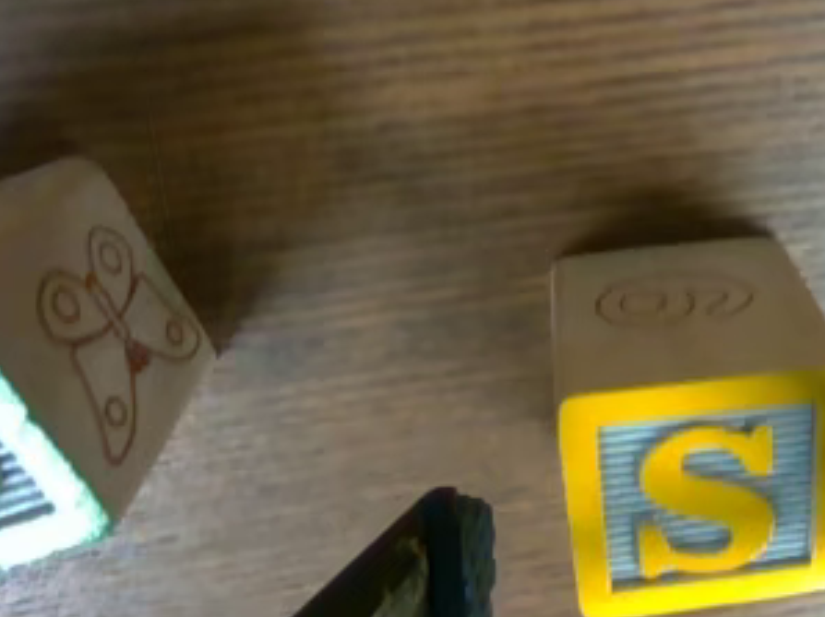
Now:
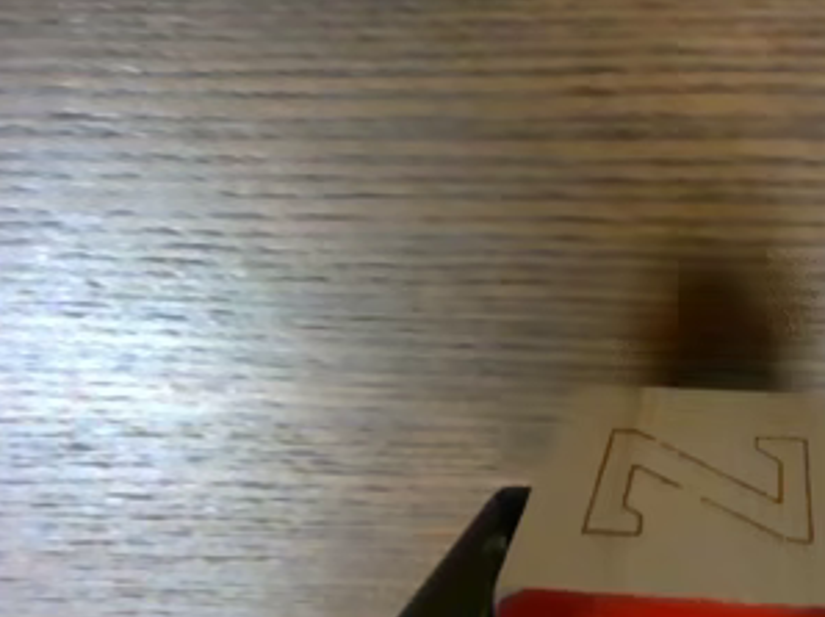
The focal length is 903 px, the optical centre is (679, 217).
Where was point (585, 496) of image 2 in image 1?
moved
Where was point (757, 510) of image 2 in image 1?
moved
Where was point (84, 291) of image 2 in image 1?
out of view
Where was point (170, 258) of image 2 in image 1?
out of view
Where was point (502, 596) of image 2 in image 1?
on the gripper
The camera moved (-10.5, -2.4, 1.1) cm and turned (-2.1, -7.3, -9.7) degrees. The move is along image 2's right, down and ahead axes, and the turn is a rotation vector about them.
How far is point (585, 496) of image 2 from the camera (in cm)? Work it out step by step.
In image 1: it moved, so can't triangulate
Estimated depth ~ 8.0 cm
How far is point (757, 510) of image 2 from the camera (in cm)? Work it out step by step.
In image 1: it moved, so can't triangulate
Estimated depth ~ 7.9 cm
